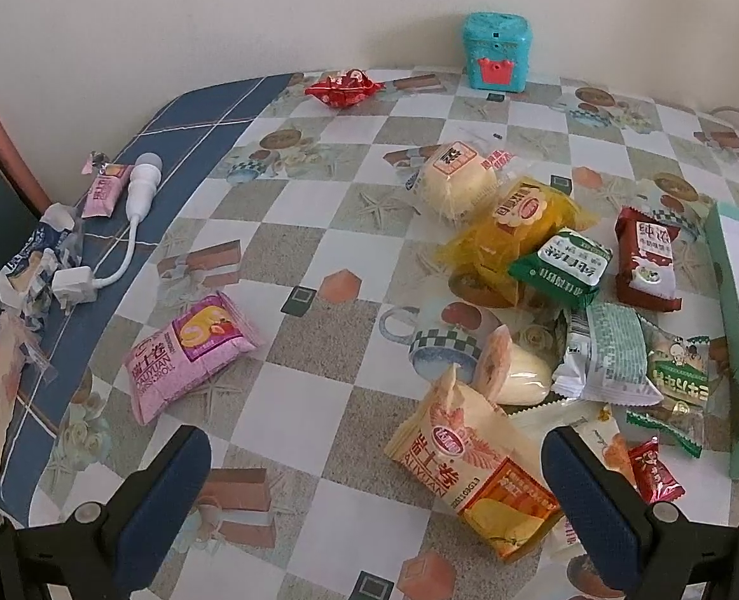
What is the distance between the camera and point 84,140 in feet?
2.58

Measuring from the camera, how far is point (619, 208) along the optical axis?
0.28 metres

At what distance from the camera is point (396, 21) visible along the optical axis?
17.20 inches

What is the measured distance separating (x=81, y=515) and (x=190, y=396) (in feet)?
0.68

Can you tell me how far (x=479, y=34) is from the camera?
0.35 metres

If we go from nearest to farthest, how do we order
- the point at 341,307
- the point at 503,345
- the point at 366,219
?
the point at 503,345, the point at 341,307, the point at 366,219

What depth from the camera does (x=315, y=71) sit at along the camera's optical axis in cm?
52.9

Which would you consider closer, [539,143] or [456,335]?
[456,335]

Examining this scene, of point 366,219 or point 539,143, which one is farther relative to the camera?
point 539,143

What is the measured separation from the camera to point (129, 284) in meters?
0.34

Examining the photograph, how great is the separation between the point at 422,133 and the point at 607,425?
32.3cm

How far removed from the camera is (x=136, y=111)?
0.68 m

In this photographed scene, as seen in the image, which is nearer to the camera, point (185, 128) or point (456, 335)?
point (456, 335)

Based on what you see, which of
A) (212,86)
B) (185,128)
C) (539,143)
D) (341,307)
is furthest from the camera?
(212,86)

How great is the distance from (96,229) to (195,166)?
156mm

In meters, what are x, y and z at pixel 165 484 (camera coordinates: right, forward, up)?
(-0.048, 0.075, -0.042)

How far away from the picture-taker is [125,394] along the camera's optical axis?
0.26 metres

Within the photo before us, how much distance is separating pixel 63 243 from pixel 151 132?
0.30 metres

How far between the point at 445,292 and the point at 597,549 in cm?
21.0

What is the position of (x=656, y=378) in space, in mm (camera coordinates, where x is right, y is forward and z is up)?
(166, 179, -44)

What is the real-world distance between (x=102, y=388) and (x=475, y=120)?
1.468 ft

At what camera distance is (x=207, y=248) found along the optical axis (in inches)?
13.25

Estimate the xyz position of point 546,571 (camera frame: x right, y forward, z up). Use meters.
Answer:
(0.094, 0.155, -0.143)
